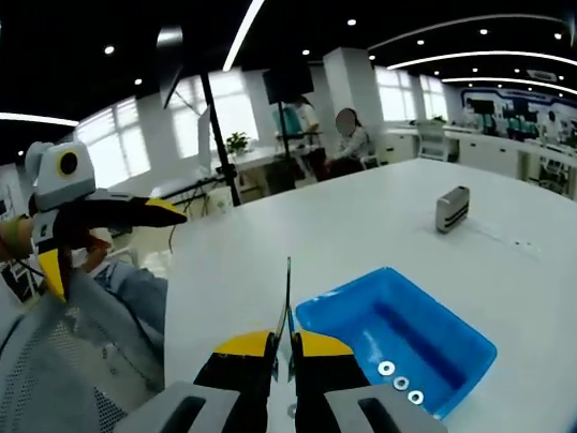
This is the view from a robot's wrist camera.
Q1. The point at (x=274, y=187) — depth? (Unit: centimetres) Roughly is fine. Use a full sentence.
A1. From the viewpoint of this photo, the point at (x=274, y=187) is 285 centimetres away.

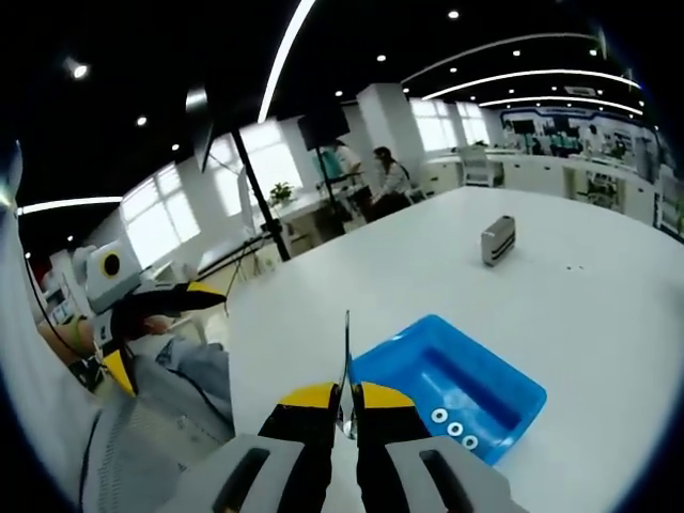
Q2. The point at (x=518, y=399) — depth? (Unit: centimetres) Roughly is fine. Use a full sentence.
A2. From the viewpoint of this photo, the point at (x=518, y=399) is 13 centimetres away.

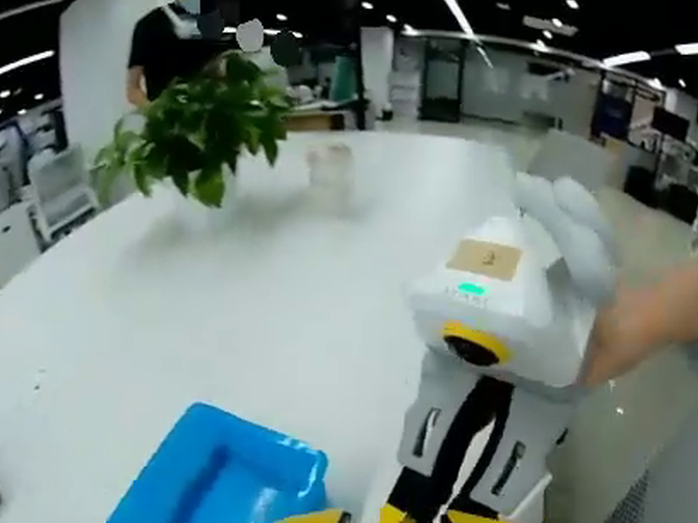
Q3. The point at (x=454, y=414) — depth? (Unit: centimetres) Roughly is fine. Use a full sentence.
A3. From the viewpoint of this photo, the point at (x=454, y=414) is 16 centimetres away.

